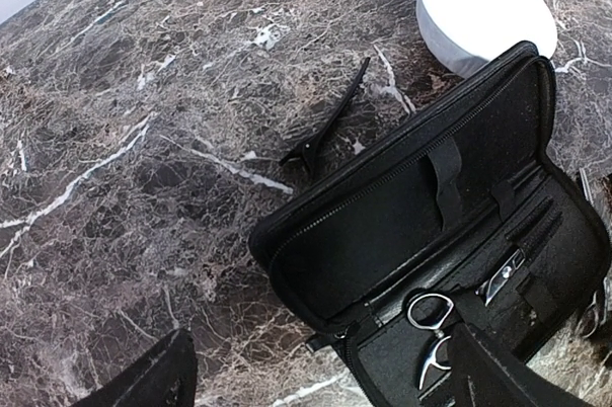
Where should a robot be, left or right of the white bowl at (476, 9), to pull it away from the side edge of the picture it's nearest?
A: left B: right
Answer: A
Swinging the camera left or right: which one points it more away from the black case at (462, 188)?
A: left B: right
Answer: A
Pushing the slim black clip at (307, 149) away from the silver scissors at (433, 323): left or right, camera view?
A: left B: right
Answer: A
Suppose you trimmed away the right half of the picture. Would most of the silver scissors remain?
A: no B: yes
Answer: A
